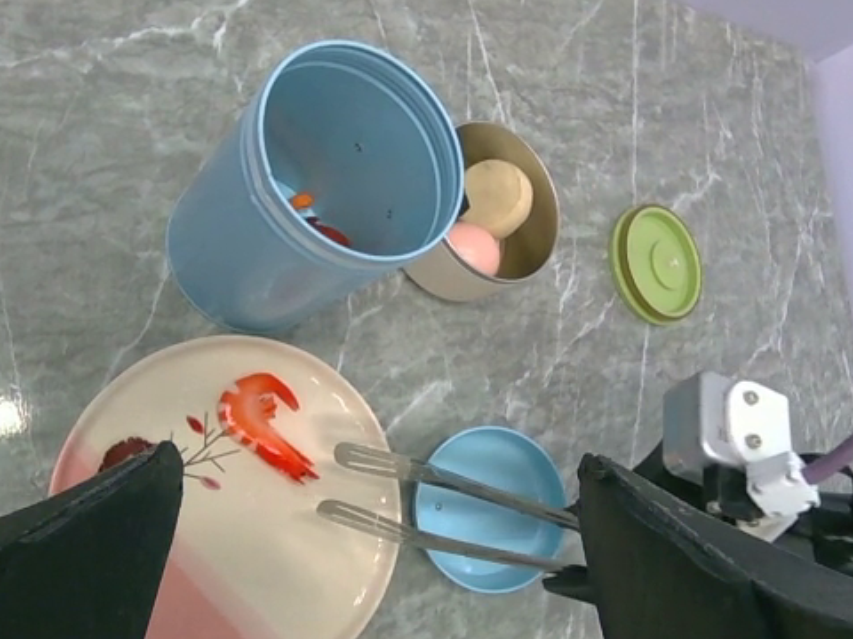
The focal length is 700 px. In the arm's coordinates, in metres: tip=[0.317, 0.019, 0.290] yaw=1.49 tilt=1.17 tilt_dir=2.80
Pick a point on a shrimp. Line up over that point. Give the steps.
Shrimp: pixel (265, 425)
Going straight down, the gripper lands at: (130, 505)
Gap right in the image ≈ 0.070 m
Gap up in the image ≈ 0.050 m
Image right, in the arm's axes = (cos(yaw), sin(yaw)) = (cos(1.49), sin(1.49)) = (0.081, 0.997)
Image up, in the arm's axes = (-sin(yaw), cos(yaw)) = (-0.997, 0.081)
Move = gap right · image right + gap up · image up = 0.070 · (0.081, 0.997) + 0.050 · (-0.997, 0.081) = (-0.044, 0.074) m
Target = tip + move = (0.317, 0.019) + (-0.044, 0.074) = (0.273, 0.093) m
Length of the move = √((-0.044)² + 0.074²) = 0.086 m
Lined up before moving (within 0.02 m)? 0.086 ≥ 0.02, so no
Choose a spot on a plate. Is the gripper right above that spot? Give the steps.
Plate: pixel (283, 609)
Going straight down, the gripper lands at: (130, 505)
Gap right in the image ≈ 0.090 m
Gap up in the image ≈ -0.058 m
Image right, in the arm's axes = (cos(yaw), sin(yaw)) = (cos(1.49), sin(1.49)) = (0.081, 0.997)
Image up, in the arm's axes = (-sin(yaw), cos(yaw)) = (-0.997, 0.081)
Move = gap right · image right + gap up · image up = 0.090 · (0.081, 0.997) + (-0.058) · (-0.997, 0.081) = (0.065, 0.085) m
Target = tip + move = (0.317, 0.019) + (0.065, 0.085) = (0.382, 0.104) m
Length of the move = √(0.065² + 0.085²) = 0.107 m
Lined up (within 0.02 m)? 0.107 ≥ 0.02, so no
